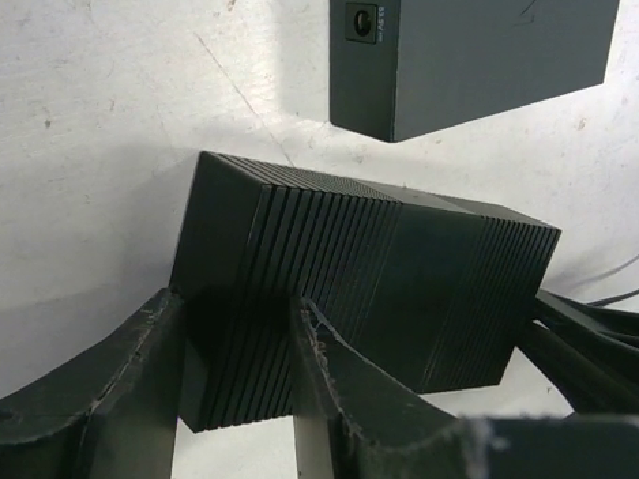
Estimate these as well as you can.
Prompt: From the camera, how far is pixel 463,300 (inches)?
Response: About 7.9 in.

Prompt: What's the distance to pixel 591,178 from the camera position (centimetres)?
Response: About 28.5 cm.

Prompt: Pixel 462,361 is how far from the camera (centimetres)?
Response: About 21.4 cm.

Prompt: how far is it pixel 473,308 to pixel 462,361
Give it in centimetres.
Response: About 2.1 cm.

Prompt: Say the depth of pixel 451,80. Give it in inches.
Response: About 6.4 in.

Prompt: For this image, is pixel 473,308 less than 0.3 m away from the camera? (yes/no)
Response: Yes.

